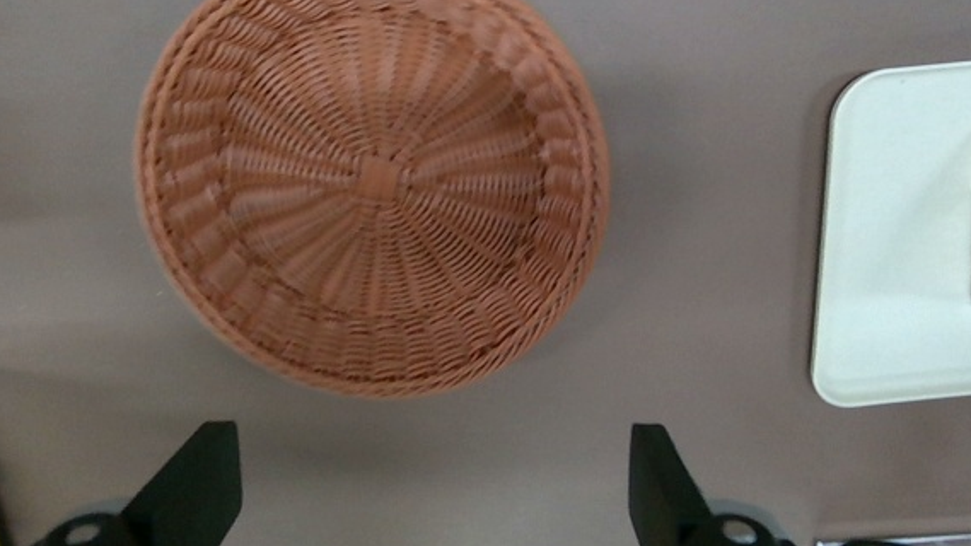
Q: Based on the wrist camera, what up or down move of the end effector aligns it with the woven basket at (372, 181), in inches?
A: 1.2 inches up
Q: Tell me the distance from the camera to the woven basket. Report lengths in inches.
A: 17.9 inches
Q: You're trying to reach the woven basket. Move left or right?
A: left
